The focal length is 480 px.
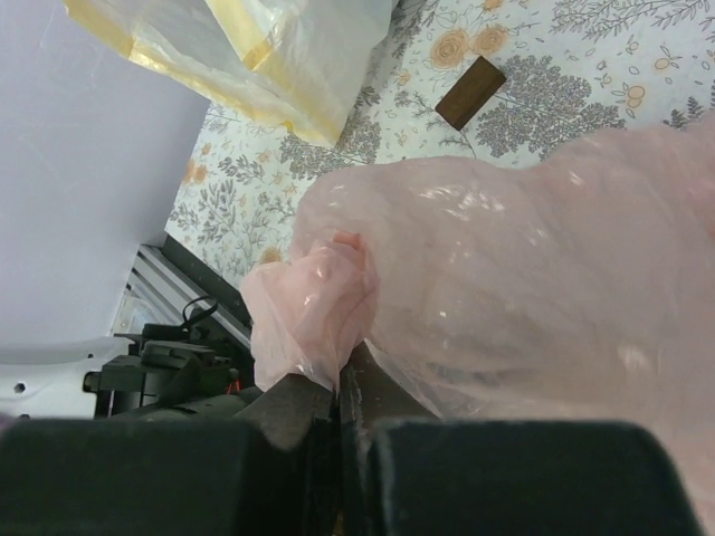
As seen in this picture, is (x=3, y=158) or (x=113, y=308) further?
(x=113, y=308)

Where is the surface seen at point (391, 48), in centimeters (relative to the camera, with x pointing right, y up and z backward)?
(3.6, 23.3, -51.5)

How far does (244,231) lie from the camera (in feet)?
2.045

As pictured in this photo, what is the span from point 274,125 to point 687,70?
435 mm

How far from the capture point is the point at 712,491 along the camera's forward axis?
0.282m

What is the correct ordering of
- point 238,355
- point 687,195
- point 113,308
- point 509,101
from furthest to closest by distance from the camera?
1. point 113,308
2. point 238,355
3. point 509,101
4. point 687,195

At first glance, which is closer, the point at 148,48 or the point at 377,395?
the point at 377,395

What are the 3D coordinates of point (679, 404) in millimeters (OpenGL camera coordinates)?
(190, -81, -288)

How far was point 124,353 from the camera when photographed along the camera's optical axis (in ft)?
1.517

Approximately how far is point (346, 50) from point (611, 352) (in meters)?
0.329

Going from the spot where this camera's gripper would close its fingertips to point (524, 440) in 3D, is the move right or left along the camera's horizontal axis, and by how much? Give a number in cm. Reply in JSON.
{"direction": "right", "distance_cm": 1.7}

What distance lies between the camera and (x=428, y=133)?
1.542 ft

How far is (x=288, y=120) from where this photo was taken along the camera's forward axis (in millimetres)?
585

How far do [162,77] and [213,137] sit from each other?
4.76 inches

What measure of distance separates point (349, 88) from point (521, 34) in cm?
16.1

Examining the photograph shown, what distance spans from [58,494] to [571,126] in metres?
0.425

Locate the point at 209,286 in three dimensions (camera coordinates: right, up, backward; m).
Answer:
(-0.209, -0.026, -0.674)

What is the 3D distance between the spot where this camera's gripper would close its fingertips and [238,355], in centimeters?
45.2

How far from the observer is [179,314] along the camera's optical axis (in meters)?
0.687

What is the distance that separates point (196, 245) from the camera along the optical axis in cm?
68.7

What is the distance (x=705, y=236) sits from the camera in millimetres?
302

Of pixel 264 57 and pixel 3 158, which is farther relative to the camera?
pixel 3 158

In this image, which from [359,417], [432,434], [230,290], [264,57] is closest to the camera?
[432,434]

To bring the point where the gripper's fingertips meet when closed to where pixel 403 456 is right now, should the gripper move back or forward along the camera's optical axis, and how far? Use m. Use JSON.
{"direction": "back", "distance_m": 0.117}

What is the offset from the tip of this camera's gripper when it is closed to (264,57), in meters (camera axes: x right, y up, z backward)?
(-0.069, 0.188, -0.235)

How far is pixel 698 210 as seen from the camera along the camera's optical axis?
0.307 metres

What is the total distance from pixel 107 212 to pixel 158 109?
174mm
